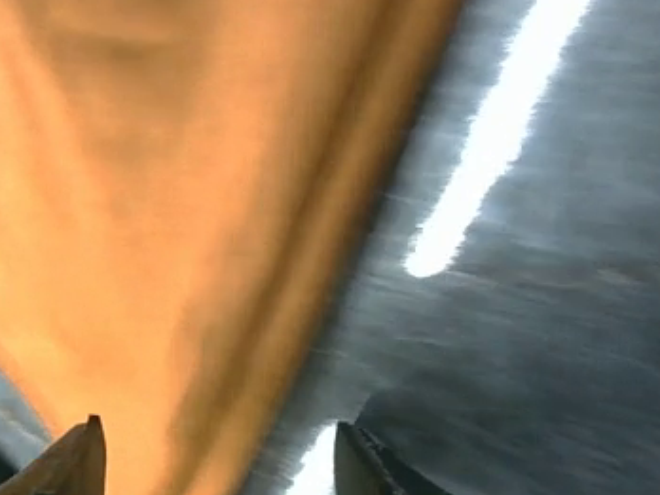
<question>From the fingertips, how far forward (along the gripper axis) is the cloth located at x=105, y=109?</question>
<answer>Around 6.7 centimeters.</answer>
<question>How far apart sideways are the gripper tips and the cloth, and in what direction?</question>
<answer>Left: 2.6 centimeters.</answer>
